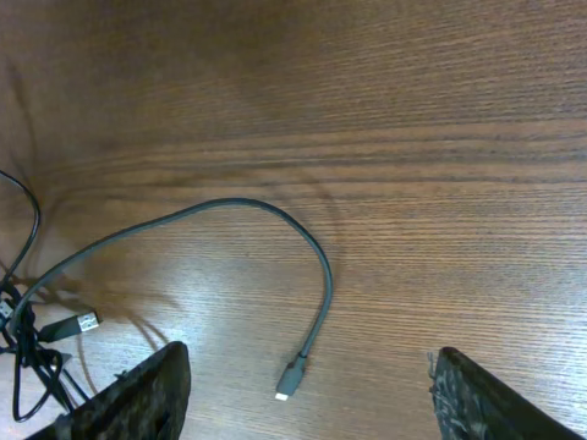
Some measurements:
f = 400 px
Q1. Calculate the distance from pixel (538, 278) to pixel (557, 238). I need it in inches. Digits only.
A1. 0.8

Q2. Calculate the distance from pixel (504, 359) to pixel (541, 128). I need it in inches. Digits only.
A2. 4.8

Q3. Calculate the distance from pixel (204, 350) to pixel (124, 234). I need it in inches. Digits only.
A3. 4.0

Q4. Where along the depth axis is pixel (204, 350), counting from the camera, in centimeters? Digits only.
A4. 29.2

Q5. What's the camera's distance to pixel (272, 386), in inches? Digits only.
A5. 10.8

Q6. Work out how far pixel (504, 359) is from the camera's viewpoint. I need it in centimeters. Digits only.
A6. 20.6

